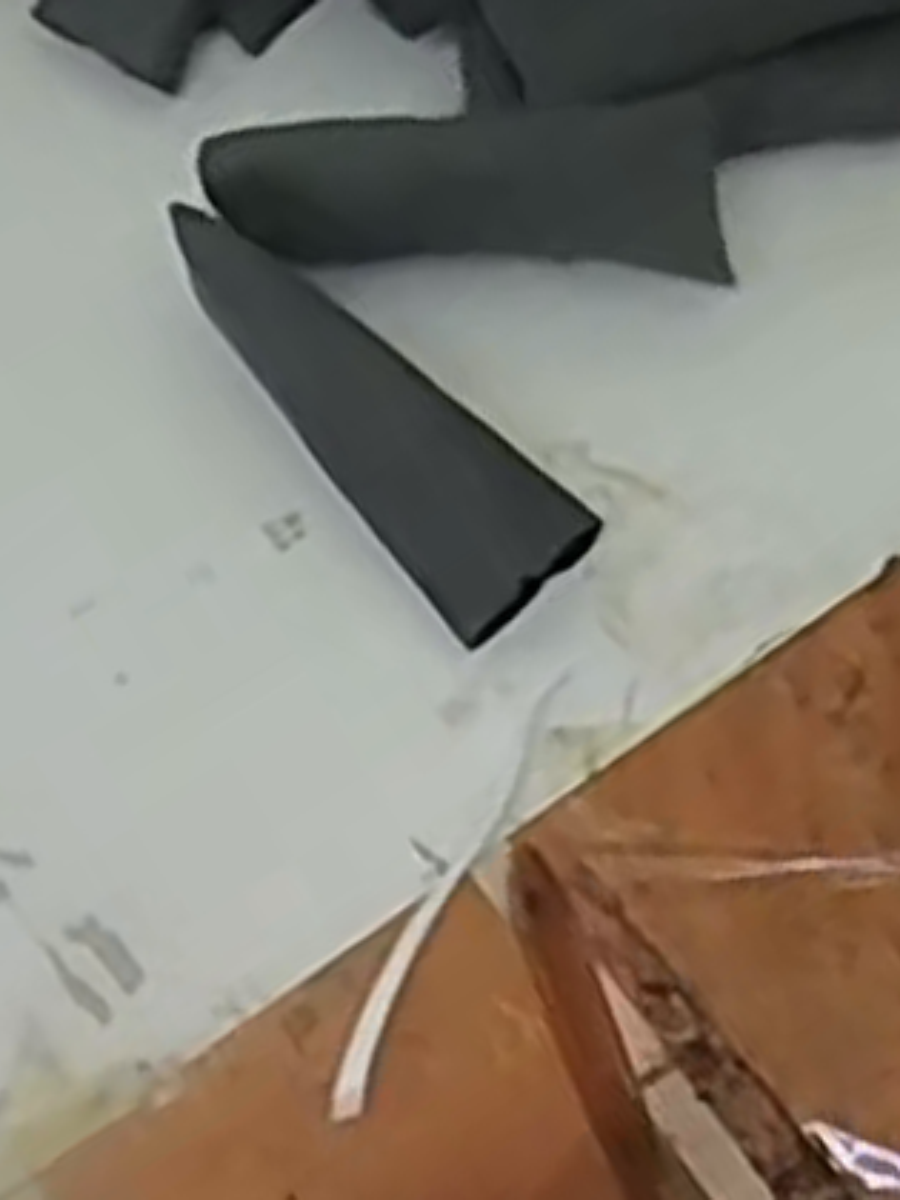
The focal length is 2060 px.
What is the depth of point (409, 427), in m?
0.420
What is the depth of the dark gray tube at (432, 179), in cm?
44.0
